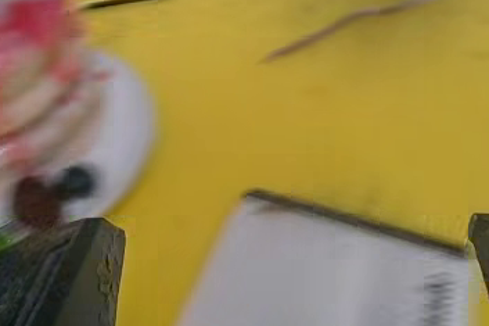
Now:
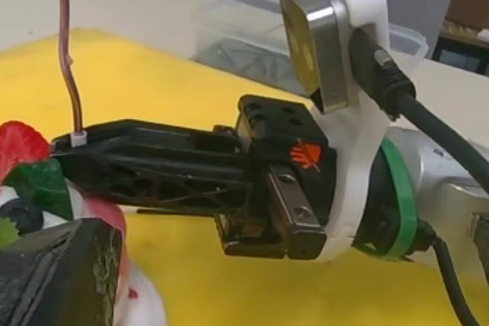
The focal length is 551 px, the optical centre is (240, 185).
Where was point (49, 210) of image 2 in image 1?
out of view
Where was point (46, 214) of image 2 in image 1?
out of view
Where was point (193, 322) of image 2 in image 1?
[172, 94]
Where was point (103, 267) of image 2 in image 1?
on the gripper
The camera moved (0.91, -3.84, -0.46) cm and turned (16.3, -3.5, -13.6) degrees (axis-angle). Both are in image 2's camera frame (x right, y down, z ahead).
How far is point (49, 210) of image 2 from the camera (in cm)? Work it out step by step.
Same point in image 1: out of view, so can't triangulate
Depth by eye ≈ 19.0 cm
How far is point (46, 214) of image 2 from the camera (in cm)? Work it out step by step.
Same point in image 1: out of view, so can't triangulate
Depth by eye ≈ 18.9 cm
